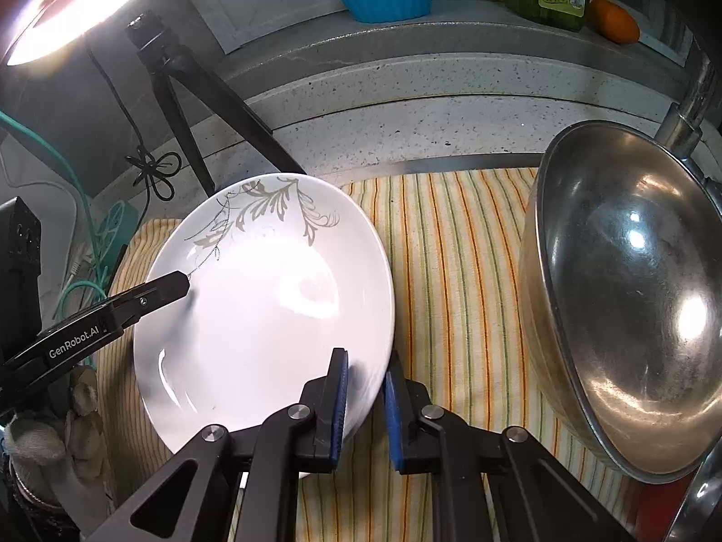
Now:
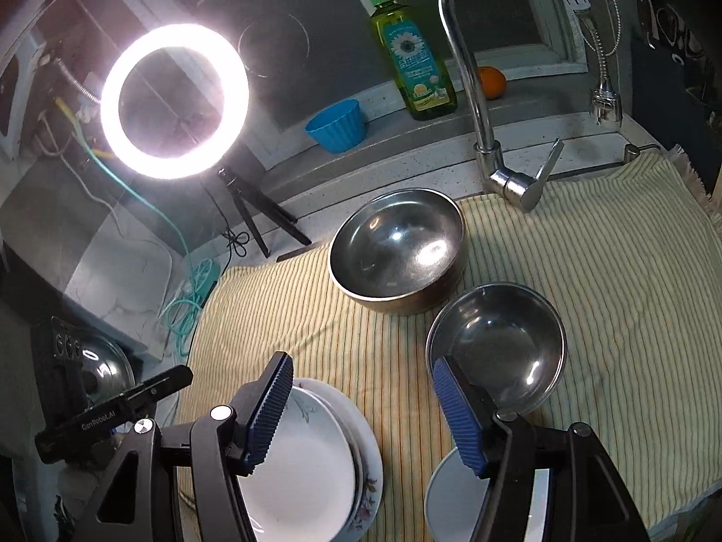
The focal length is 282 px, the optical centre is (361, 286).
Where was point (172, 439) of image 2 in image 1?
on the gripper
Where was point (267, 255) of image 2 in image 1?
[213, 196]
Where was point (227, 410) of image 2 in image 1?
on the gripper
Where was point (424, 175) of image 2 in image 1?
[519, 99]
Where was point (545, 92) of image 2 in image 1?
[663, 69]
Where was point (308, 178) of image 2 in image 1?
[311, 56]
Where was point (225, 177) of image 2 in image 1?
[141, 32]
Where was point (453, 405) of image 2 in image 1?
on the gripper
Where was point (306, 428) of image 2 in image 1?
out of view
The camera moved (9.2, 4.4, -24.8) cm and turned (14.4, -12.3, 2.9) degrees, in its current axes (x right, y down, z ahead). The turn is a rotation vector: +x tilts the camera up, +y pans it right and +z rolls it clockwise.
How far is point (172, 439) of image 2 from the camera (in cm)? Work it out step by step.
In image 1: it moves with the camera, so can't triangulate
Estimated depth ≈ 6.1 cm
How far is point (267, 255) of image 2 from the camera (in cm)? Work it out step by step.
In image 1: (213, 196)
Lens distortion: too large to triangulate
Estimated depth ≈ 54.8 cm
